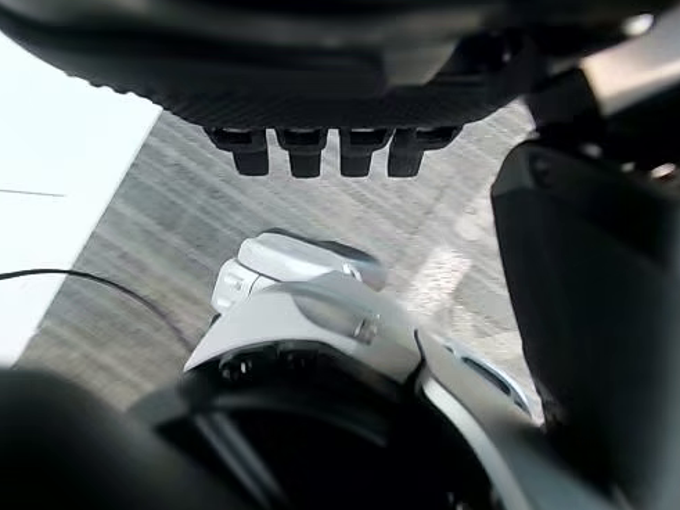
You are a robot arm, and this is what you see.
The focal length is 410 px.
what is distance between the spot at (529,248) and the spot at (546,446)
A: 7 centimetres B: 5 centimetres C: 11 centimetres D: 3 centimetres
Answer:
D: 3 centimetres
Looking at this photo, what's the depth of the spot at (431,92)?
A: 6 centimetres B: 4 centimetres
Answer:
A: 6 centimetres
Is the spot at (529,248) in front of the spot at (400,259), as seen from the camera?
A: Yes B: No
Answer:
A: Yes
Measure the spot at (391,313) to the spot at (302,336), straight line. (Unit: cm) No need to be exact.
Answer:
3 centimetres
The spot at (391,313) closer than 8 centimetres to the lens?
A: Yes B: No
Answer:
B: No
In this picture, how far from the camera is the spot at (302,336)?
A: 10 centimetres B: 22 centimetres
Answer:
A: 10 centimetres
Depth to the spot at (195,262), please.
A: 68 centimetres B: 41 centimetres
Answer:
A: 68 centimetres
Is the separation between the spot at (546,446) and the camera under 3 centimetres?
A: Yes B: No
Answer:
B: No
